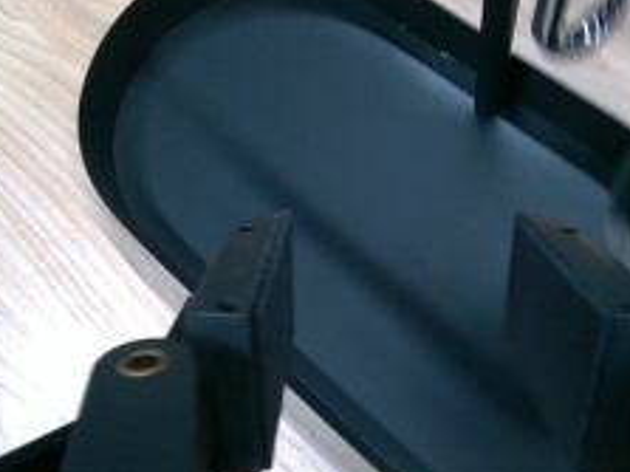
Prompt: Q: distance between point x=250, y=72 and point x=309, y=391?
Options: 29.5 centimeters | 15.0 centimeters
Response: 15.0 centimeters

Prompt: Q: distance between point x=464, y=86 and point x=250, y=49?
Options: 41.8 centimeters | 20.8 centimeters | 10.3 centimeters
Response: 10.3 centimeters

Prompt: Q: distance between point x=312, y=1 and point x=331, y=284?
Options: 26.7 centimeters | 51.6 centimeters | 13.9 centimeters
Response: 13.9 centimeters

Prompt: Of point x=309, y=391 and point x=250, y=49, which one is farther from the camera?
Options: point x=250, y=49 | point x=309, y=391
Response: point x=250, y=49

Prompt: Between point x=331, y=284 and point x=312, y=1, which is nearer the lens?
Options: point x=312, y=1 | point x=331, y=284
Response: point x=331, y=284

Prompt: In this picture, how far from the camera is point x=464, y=86?
Options: 8.3 centimeters | 14.9 centimeters | 48.3 centimeters | 26.8 centimeters
Response: 26.8 centimeters

Prompt: From the camera, how far is point x=250, y=72?
Options: 14.2 centimeters | 29.2 centimeters
Response: 29.2 centimeters

